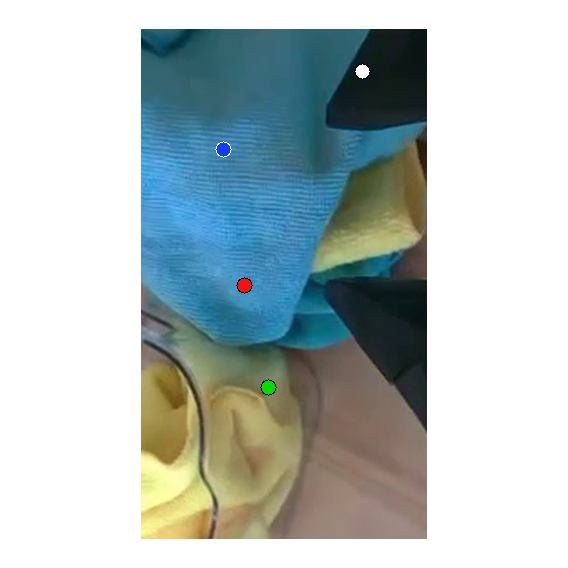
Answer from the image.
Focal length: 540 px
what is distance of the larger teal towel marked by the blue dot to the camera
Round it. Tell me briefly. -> The camera is 21 cm from the larger teal towel marked by the blue dot.
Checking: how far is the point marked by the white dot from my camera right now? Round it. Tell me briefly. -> The camera is 8 cm from the point marked by the white dot.
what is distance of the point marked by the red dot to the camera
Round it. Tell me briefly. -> Maybe 24 cm.
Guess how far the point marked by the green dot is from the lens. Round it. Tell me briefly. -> The camera is 27 cm from the point marked by the green dot.
